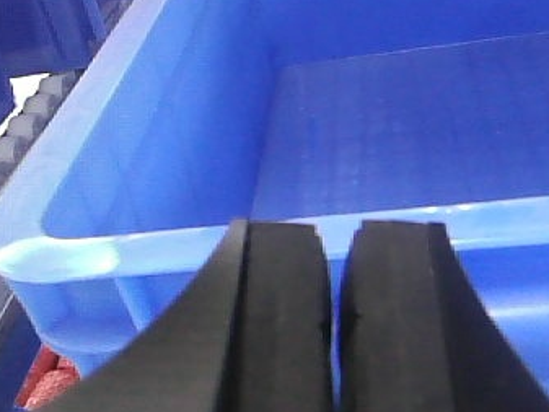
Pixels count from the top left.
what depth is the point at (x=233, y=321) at 9.9 centimetres
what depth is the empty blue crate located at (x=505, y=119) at 50.9 centimetres
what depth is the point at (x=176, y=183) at 34.7 centimetres
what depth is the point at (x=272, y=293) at 11.1 centimetres
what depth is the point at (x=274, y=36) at 59.3 centimetres
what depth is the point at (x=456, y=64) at 57.8 centimetres
